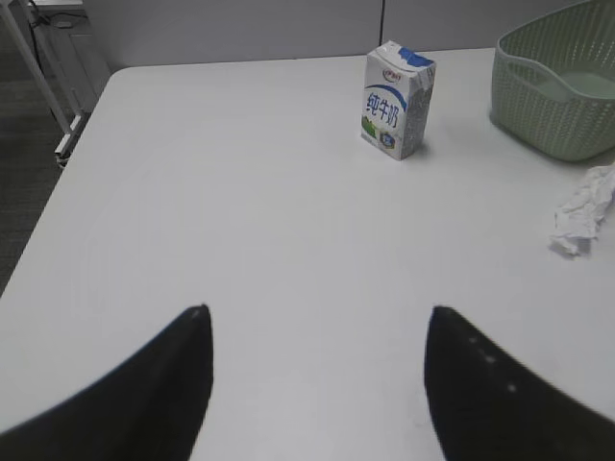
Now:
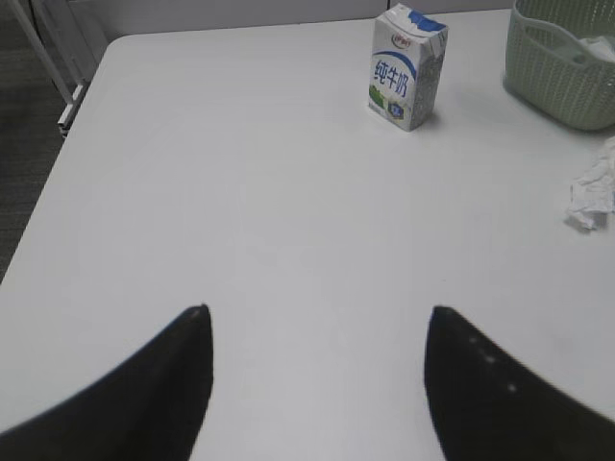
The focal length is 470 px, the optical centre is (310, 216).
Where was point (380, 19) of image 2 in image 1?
[371, 55]
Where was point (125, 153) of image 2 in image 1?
[124, 178]
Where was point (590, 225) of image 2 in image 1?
[574, 250]
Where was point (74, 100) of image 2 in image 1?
[72, 130]
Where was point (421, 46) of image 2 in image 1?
[410, 80]
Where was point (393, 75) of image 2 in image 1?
[384, 107]
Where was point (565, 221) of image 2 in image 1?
[549, 247]
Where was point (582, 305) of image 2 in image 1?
[568, 328]
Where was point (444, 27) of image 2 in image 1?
[432, 63]
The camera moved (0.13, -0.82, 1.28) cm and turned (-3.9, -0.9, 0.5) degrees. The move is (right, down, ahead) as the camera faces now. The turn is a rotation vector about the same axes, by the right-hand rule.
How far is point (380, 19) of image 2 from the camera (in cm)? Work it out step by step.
In image 1: (371, 55)
Lens distortion: small
With the camera's turn undone = (371, 55) rotated by (3.9, 0.9, -0.5) degrees = (379, 17)
Parallax in y = 17 − 19 = -2 px, too small to triangulate
Estimated depth ≈ 45.9 cm
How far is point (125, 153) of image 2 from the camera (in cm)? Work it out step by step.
In image 1: (124, 178)
Lens distortion: small
With the camera's turn undone = (124, 178) rotated by (3.9, 0.9, -0.5) degrees = (131, 148)
Parallax in x = 131 − 125 = 6 px, too small to triangulate
Estimated depth ≈ 51.0 cm
